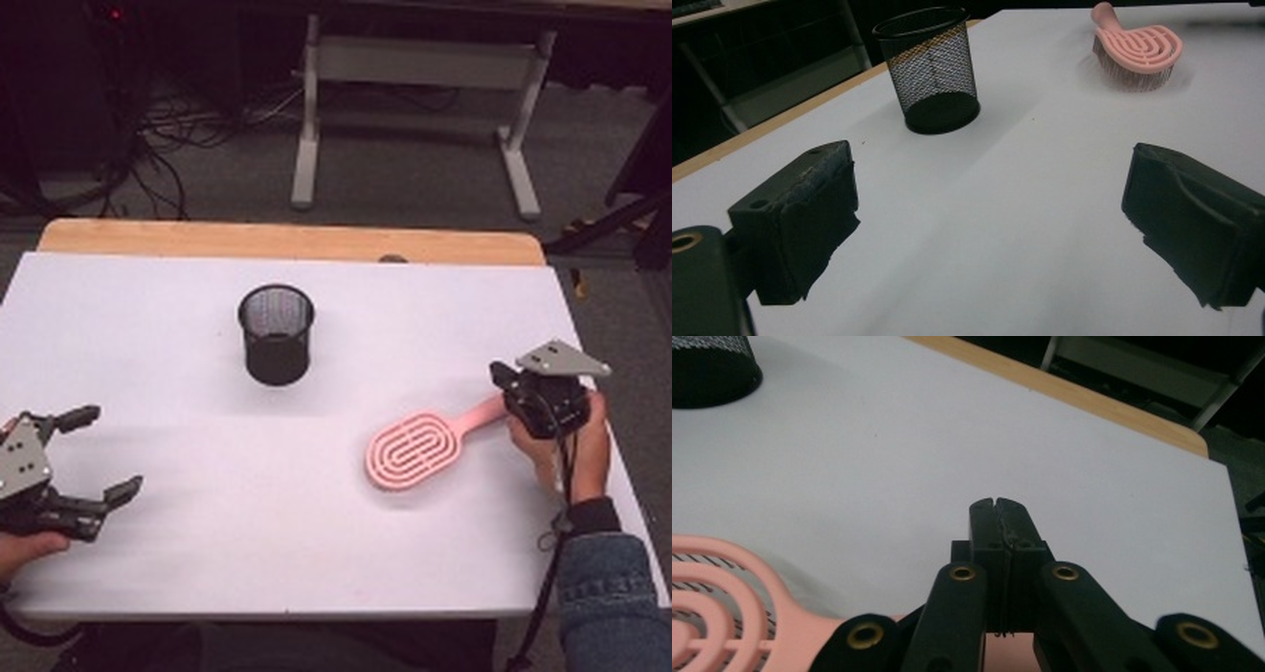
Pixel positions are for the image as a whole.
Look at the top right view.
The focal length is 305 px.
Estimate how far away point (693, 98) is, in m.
1.278
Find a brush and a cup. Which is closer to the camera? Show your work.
Brush: pixel (1139, 46), depth ≈ 30.3 cm
Cup: pixel (929, 66), depth ≈ 26.6 cm
Depths: 26.6 < 30.3
Closer to the camera: cup
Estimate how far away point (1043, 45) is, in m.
0.462
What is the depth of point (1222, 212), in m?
0.063
